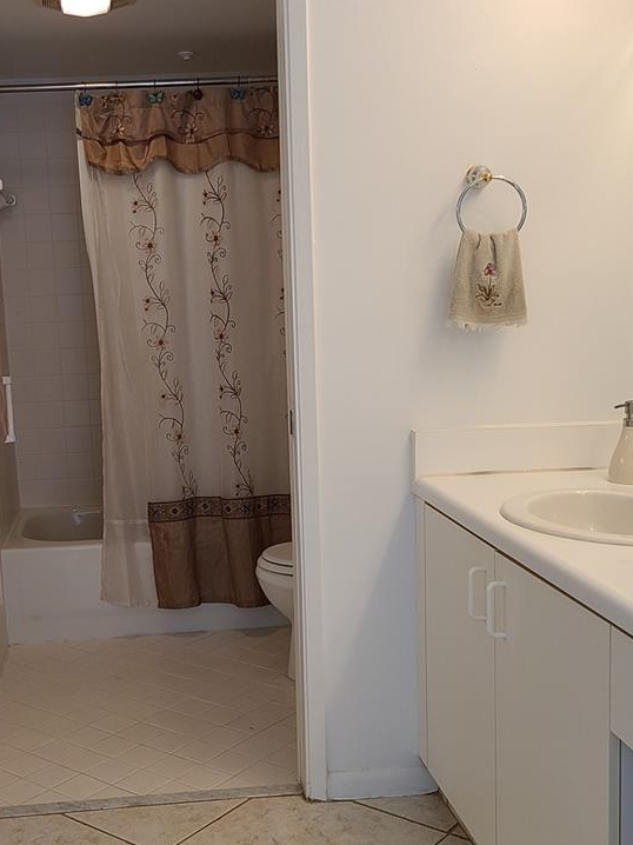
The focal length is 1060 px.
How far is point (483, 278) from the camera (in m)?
2.324
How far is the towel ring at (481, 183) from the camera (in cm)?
235.0
